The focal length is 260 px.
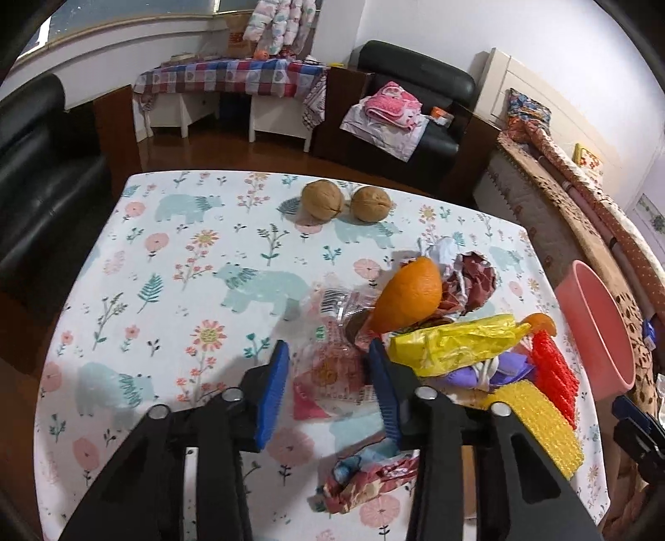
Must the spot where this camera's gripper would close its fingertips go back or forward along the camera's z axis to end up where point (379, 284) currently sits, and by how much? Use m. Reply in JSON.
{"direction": "forward", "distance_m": 0.062}

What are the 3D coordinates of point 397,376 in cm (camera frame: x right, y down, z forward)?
(2.5, 3.5, 8.8)

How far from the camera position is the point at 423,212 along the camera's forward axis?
26.0 centimetres

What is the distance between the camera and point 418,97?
47.28 inches

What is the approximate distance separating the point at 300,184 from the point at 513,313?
0.820 ft

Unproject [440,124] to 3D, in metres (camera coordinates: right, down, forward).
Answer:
(0.624, -0.889, 1.153)

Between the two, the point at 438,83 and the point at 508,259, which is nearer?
the point at 508,259

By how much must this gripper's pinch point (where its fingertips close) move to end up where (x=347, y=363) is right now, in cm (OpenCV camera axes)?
(0.9, 0.4, -1.1)

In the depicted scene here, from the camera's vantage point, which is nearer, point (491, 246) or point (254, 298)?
point (254, 298)

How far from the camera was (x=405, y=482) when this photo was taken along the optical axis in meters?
0.10

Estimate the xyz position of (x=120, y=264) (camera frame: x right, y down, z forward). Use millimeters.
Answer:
(-166, -14, 152)

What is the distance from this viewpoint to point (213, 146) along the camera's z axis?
1282mm

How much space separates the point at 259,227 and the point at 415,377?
0.17m

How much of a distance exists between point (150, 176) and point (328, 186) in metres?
0.20

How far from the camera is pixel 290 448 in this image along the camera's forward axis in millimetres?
112

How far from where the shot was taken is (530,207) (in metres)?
0.73

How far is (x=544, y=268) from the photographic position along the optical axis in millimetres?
625

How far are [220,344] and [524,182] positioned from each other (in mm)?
1168

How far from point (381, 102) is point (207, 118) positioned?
1368 millimetres

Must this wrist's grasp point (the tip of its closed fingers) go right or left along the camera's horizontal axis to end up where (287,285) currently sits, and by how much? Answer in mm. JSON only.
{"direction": "left", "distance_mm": 29}

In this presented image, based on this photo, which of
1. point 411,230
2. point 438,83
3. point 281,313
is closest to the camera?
point 281,313

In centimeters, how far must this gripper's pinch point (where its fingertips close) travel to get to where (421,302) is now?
5.8

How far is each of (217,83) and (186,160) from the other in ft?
1.59

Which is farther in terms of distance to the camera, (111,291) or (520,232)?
(520,232)

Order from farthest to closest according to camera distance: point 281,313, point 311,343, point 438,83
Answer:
point 438,83 → point 281,313 → point 311,343

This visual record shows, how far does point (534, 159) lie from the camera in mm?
922

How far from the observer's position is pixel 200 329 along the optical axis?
0.465 feet
